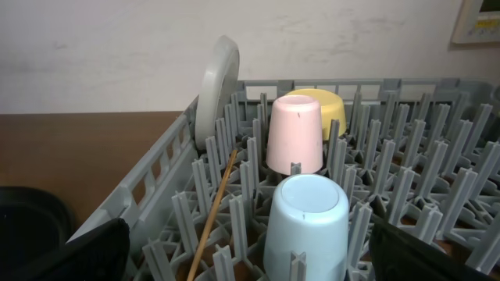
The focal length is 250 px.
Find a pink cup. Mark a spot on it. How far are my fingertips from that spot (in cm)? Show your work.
Where the fingertips would meet: at (247, 233), depth ≈ 9.5 cm
Pink cup: at (295, 139), depth ≈ 29.7 cm
Forward = object depth − fingertip depth = 29.7 − 9.5 = 20.2 cm
Right of the fingertips ≈ 5.6 cm
Down from the fingertips ≈ -3.6 cm
Total distance = √(forward² + right² + down²) = √(20.2² + 5.6² + (-3.6)²) = 21.3 cm
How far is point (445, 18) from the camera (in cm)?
48.8
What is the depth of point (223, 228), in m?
0.278
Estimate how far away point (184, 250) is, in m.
0.271
